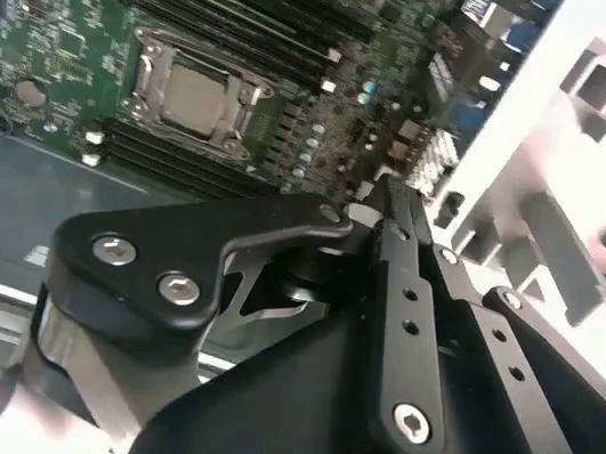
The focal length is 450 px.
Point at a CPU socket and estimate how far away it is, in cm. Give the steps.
Location: (196, 97)
Endpoints: (137, 73), (253, 114)
Apparent span = sqrt((253 - 137)**2 + (114 - 73)**2) = 123 px
Real span ~ 8.7 cm
Depth = focal length * real span / apparent span = 450 * 8.7 / 123 = 31.8 cm
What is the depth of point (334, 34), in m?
0.311
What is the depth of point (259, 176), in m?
0.372
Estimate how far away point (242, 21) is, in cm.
30.7
